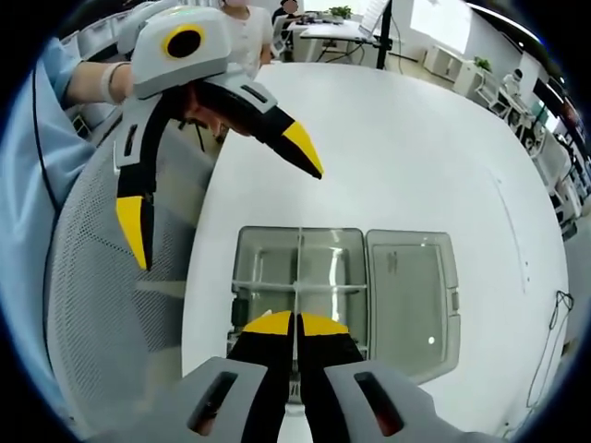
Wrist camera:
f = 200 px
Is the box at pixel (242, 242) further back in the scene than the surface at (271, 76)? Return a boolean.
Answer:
false
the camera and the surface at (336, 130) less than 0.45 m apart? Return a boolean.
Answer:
true
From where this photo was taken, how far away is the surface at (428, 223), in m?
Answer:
0.221 m
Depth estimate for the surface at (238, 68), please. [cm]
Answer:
12.3 cm
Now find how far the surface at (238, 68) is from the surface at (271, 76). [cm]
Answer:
42.6 cm
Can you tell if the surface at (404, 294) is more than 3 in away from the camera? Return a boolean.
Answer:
true
